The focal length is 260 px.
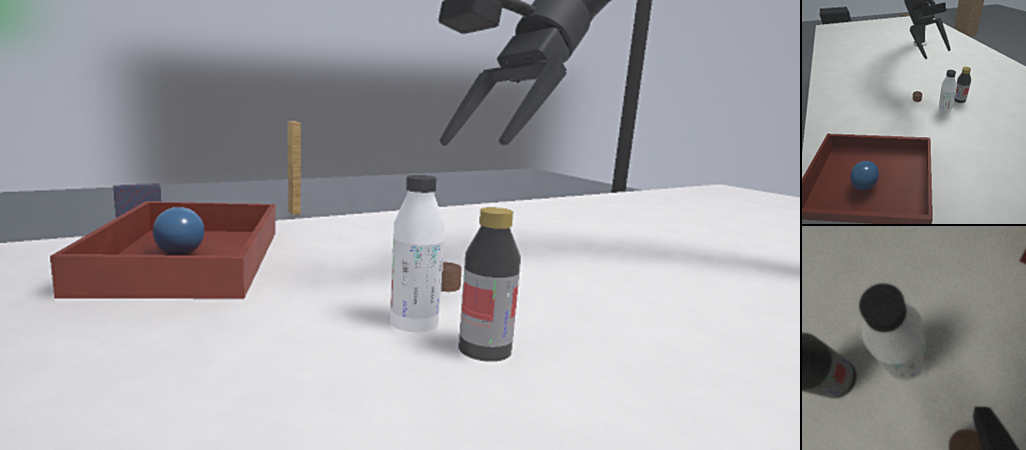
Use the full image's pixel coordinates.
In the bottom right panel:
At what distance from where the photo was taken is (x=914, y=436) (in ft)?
0.935

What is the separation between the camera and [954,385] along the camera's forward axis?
30.1 cm

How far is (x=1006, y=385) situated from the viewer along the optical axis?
0.974ft

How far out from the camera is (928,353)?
0.315 m

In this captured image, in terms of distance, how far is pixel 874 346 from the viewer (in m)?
0.197
